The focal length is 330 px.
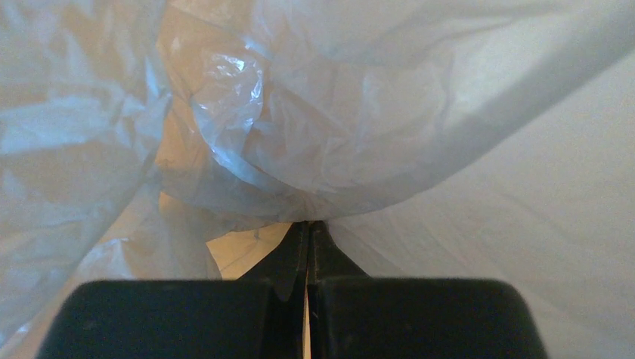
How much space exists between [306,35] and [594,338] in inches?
7.77

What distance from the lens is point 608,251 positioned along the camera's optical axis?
0.420ft

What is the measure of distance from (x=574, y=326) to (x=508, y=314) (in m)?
0.176

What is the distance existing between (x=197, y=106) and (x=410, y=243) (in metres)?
0.108

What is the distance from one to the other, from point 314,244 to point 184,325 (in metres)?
0.076

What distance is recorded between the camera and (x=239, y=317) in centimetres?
3.2

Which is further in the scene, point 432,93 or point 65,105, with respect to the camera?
point 65,105

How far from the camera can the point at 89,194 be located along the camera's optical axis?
15.5cm

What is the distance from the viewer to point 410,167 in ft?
0.411

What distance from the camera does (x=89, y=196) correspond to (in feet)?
0.508

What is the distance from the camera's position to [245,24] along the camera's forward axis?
0.121 meters

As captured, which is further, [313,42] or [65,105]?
[65,105]

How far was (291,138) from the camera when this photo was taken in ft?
0.425

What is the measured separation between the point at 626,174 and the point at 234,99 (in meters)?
0.139

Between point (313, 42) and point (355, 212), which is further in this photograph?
point (355, 212)

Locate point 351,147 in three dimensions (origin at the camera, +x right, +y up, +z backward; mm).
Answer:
(13, 12, -126)

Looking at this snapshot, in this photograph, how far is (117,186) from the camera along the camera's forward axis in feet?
0.503

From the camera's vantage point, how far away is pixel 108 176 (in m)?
0.152

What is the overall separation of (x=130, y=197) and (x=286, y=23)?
109 millimetres

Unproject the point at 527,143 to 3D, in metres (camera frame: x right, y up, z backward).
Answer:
(0.071, 0.012, -0.111)

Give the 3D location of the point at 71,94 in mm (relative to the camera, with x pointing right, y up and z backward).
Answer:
(-108, 37, -141)
